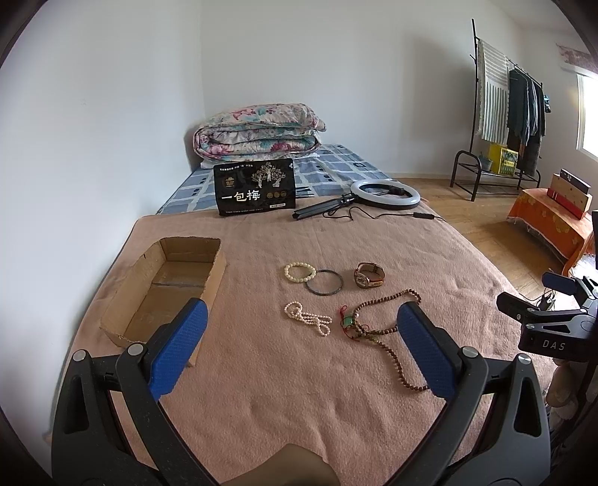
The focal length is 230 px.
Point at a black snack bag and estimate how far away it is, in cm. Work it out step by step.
Pixel: (255, 191)
Opposite edges: (215, 191), (295, 182)
Size in the image = sqrt((295 - 215)**2 + (191 - 182)**2) = 81 px
Physical size ~ 23.7 cm
Distance = focal length * physical size / size in the image = 230 * 23.7 / 81 = 67.3 cm
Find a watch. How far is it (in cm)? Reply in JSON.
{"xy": [369, 274], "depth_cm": 44.2}
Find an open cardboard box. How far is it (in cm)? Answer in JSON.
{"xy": [168, 284], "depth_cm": 41.3}
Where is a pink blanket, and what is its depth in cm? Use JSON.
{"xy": [299, 374], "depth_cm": 27.6}
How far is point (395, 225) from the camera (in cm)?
60.6
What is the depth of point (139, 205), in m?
0.651
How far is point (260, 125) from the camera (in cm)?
113.4
